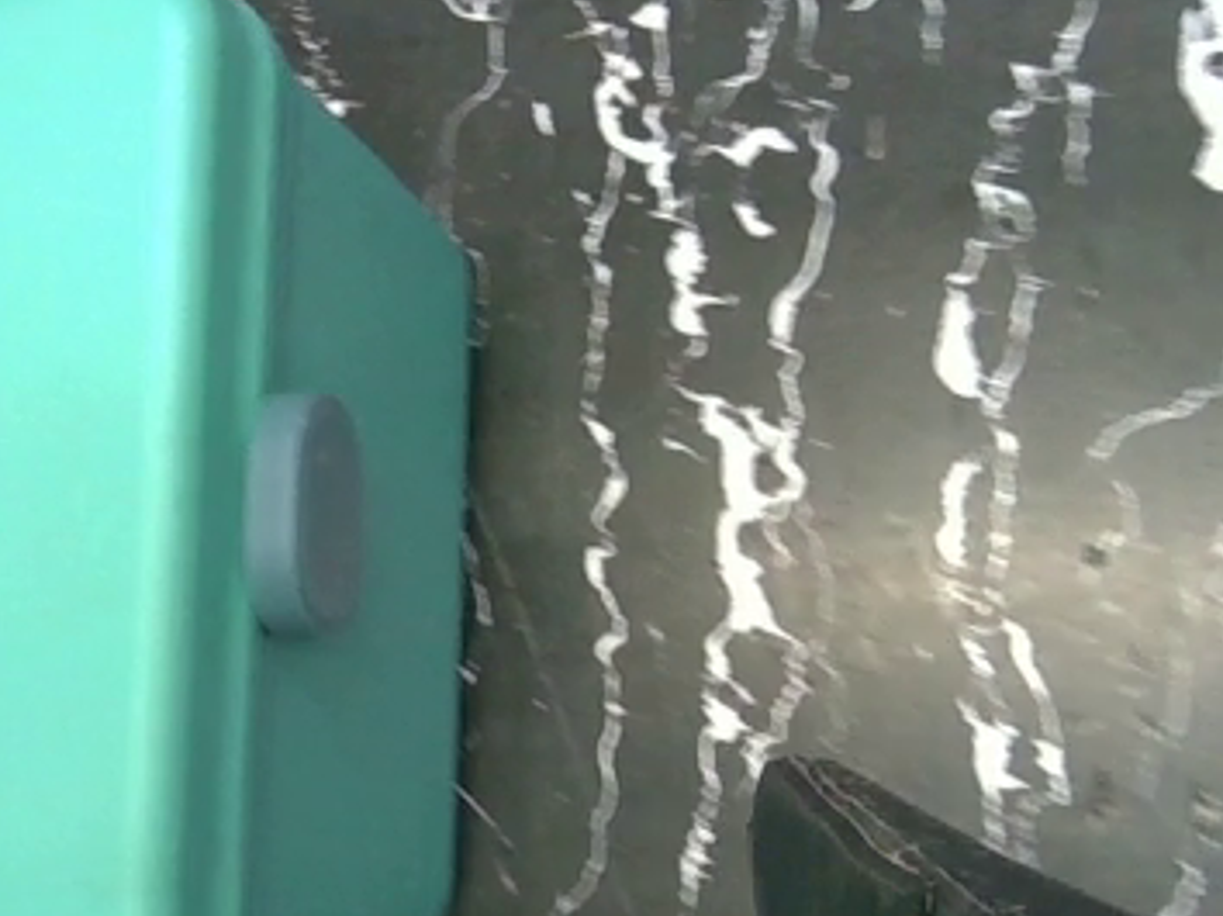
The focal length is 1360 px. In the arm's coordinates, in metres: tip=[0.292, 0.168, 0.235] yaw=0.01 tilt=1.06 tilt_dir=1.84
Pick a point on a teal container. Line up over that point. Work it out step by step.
Teal container: pixel (43, 416)
Where the gripper would land: (734, 787)
Offset right in the image ≈ -0.095 m
Offset up in the image ≈ 0.069 m
Image right, in the arm's axes = (cos(yaw), sin(yaw)) = (cos(0.01), sin(0.01)) = (1.000, 0.010)
Image up, in the arm's axes = (-sin(yaw), cos(yaw)) = (-0.010, 1.000)
Move = offset right × image right + offset up × image up = -0.095 × (1.000, 0.010) + 0.069 × (-0.010, 1.000) = (-0.096, 0.068) m
Target = tip + move = (0.292, 0.168) + (-0.096, 0.068) = (0.196, 0.236) m
Length of the move = √((-0.096)² + 0.068²) = 0.118 m
Lined up before the move (within 0.02 m)? 0.118 ≥ 0.02, so no
